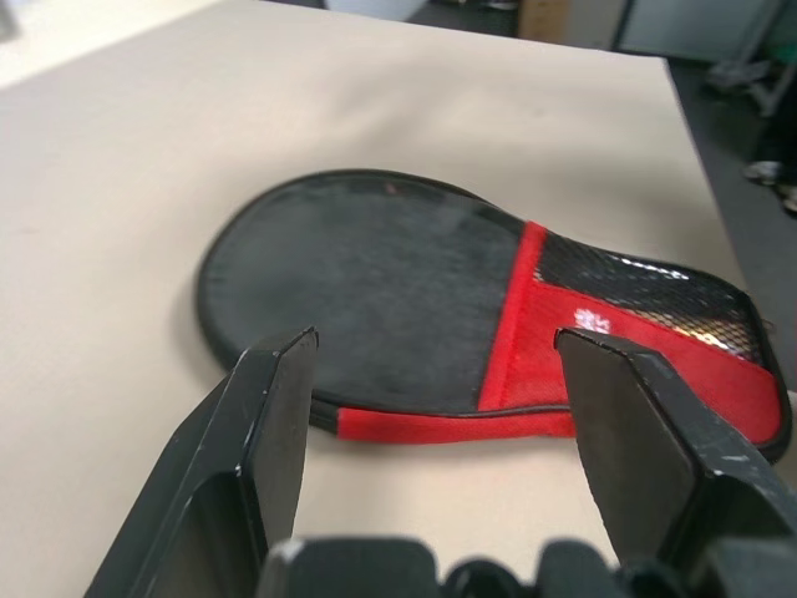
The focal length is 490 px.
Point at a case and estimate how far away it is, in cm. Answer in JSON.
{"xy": [374, 287], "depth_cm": 24.5}
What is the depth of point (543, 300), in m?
0.239
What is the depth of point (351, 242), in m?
0.269
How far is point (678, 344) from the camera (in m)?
0.217
